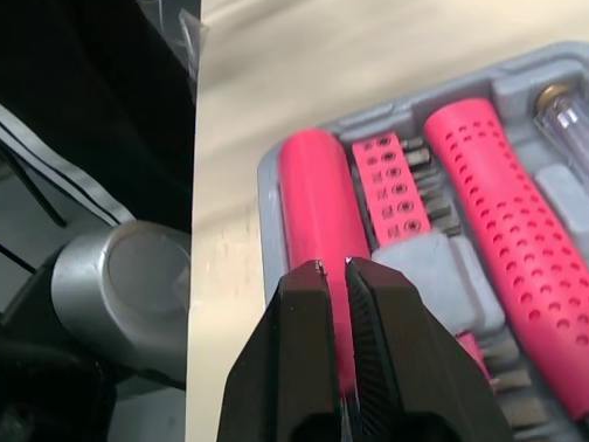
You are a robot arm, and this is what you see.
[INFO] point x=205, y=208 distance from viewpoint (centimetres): 20
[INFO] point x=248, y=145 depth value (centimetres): 21
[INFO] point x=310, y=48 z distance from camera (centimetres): 24
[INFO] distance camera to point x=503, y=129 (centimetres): 15
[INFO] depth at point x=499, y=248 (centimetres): 12
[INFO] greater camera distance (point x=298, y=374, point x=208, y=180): point x=208, y=180
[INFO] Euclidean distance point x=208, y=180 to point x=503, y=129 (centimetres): 12
